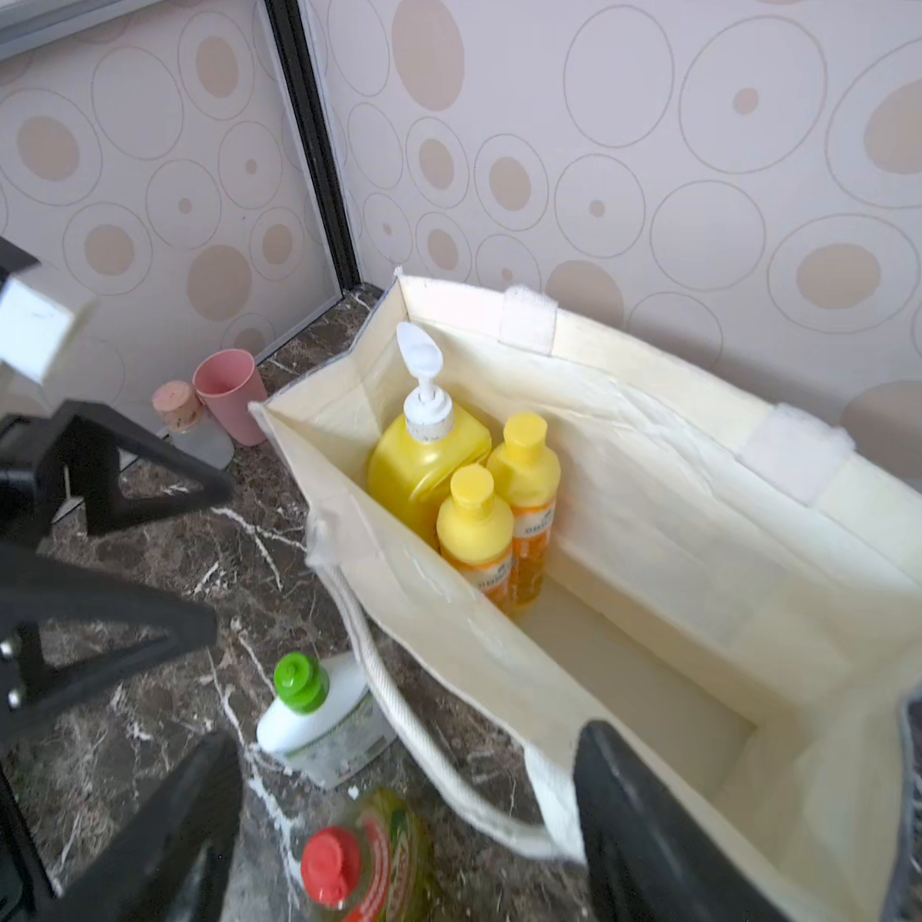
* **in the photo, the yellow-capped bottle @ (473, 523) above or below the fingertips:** above
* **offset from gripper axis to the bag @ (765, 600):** 23 cm to the right, 14 cm down
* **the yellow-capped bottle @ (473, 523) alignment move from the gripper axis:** 4 cm to the right, 10 cm down
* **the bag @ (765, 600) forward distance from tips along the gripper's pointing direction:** 20 cm
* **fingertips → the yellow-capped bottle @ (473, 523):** 24 cm
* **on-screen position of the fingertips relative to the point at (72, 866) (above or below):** above
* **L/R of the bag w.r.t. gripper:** right
